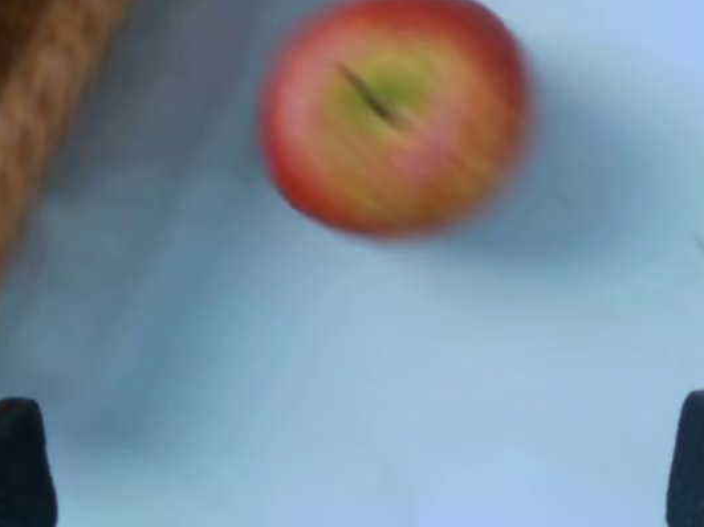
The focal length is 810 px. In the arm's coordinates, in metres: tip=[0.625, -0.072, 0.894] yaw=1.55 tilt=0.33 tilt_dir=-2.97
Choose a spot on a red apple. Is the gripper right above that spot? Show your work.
Red apple: at (394, 110)
Going straight down, the gripper lands at: (359, 258)
Gap right in the picture ≈ 0.009 m
Gap up in the picture ≈ 0.051 m
Picture right, in the arm's axes = (cos(yaw), sin(yaw)) = (cos(1.55), sin(1.55)) = (0.021, 1.000)
Picture up, in the arm's axes = (-sin(yaw), cos(yaw)) = (-1.000, 0.021)
Move = gap right × picture right + gap up × picture up = 0.009 × (0.021, 1.000) + 0.051 × (-1.000, 0.021) = (-0.051, 0.010) m
Target = tip + move = (0.625, -0.072) + (-0.051, 0.010) = (0.574, -0.062) m
Length of the move = √((-0.051)² + 0.010²) = 0.052 m
Lined up (within 0.02 m)? 0.052 ≥ 0.02, so no
